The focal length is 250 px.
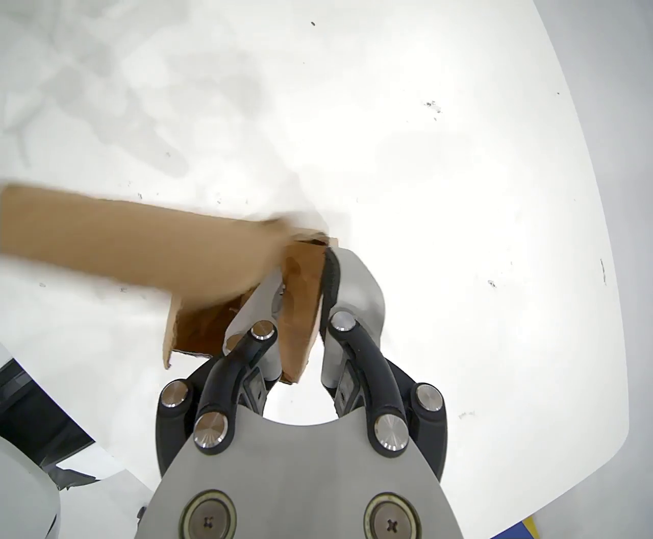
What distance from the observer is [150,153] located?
0.194 m

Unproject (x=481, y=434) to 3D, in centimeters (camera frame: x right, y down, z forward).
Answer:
(22.1, 20.1, 28.3)

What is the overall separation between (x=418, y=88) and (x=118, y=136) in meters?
0.243

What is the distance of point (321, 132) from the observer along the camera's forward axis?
194 millimetres

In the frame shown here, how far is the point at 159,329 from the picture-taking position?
0.231 metres

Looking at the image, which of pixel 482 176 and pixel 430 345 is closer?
pixel 482 176

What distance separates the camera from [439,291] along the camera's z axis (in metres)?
0.234

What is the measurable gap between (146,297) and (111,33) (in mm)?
212

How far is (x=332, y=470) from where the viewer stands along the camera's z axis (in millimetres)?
54

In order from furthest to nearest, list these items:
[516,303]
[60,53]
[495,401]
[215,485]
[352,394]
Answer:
[495,401]
[516,303]
[60,53]
[352,394]
[215,485]

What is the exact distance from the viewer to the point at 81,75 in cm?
17.6

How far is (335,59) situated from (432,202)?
5.55 inches

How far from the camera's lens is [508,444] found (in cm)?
29.0

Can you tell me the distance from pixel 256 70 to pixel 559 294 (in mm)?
367

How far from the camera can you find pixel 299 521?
47mm

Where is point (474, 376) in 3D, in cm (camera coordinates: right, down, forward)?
(19.2, 11.9, 26.1)

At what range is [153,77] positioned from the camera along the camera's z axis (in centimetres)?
18.0

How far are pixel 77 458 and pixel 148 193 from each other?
0.703m

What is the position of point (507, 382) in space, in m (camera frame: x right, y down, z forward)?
(0.239, 0.129, 0.265)

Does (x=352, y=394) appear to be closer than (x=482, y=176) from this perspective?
Yes

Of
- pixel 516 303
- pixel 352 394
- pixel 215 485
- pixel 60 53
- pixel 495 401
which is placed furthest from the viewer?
pixel 495 401

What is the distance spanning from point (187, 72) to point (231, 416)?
0.232m

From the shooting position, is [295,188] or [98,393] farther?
[98,393]
